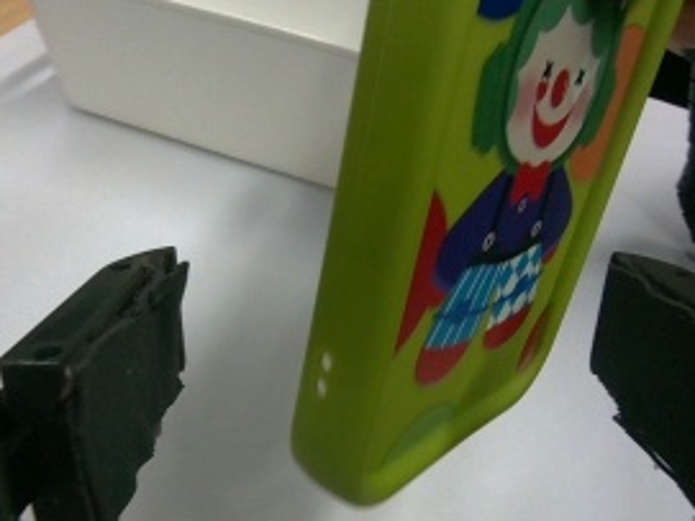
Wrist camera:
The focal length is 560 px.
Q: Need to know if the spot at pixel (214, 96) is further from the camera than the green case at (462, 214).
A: Yes
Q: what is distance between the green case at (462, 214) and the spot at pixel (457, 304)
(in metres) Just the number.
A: 0.017
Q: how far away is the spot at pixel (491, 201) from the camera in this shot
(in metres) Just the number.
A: 0.085
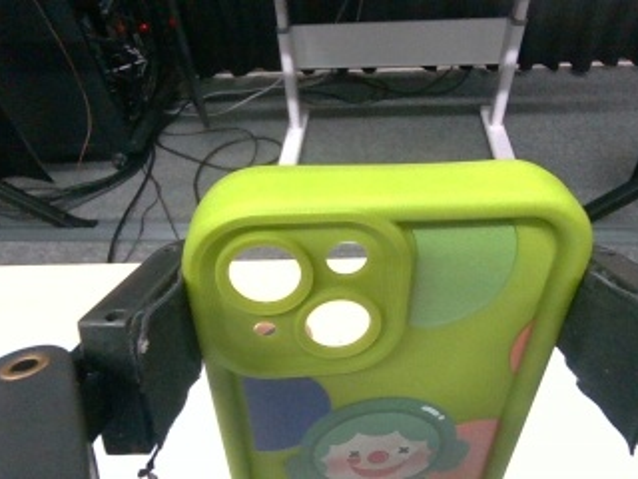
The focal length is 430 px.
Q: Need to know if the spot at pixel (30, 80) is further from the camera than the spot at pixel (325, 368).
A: Yes
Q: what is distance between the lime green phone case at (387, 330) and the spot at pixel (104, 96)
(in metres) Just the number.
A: 1.533
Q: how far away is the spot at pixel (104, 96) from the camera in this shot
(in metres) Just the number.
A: 1.373
